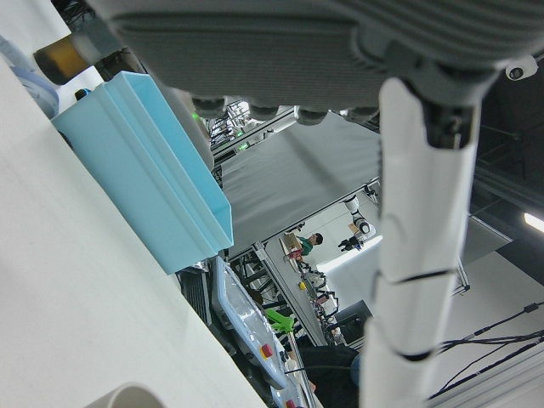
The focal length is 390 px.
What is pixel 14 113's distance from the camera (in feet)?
1.56

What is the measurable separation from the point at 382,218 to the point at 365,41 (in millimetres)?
45

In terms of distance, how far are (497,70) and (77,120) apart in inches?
23.73

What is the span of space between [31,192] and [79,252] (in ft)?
0.28

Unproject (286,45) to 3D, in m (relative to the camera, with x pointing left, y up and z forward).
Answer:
(-0.003, 0.031, 0.078)

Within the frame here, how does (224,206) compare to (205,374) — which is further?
(224,206)

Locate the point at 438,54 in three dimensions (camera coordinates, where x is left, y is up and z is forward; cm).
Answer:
(-2.8, 2.5, 6.6)

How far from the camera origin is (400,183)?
3.53 inches

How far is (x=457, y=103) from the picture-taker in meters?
0.07

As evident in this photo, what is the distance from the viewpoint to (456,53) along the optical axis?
6.5 centimetres

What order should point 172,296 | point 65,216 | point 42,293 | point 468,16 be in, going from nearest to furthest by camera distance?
point 468,16
point 42,293
point 65,216
point 172,296

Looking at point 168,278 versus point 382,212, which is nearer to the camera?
point 382,212

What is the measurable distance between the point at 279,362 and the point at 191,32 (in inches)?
39.52

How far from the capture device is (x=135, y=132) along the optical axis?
585 mm

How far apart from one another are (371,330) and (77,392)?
325 millimetres

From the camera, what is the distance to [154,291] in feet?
1.91

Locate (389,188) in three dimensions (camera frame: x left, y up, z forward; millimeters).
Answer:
(-28, 3, 94)

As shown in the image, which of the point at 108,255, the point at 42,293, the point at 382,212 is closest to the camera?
the point at 382,212

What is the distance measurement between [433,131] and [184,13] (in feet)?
0.18

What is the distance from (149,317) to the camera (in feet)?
1.74

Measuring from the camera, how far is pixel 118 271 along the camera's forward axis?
51.5 centimetres

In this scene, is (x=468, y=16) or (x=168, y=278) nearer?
(x=468, y=16)

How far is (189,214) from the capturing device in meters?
0.63
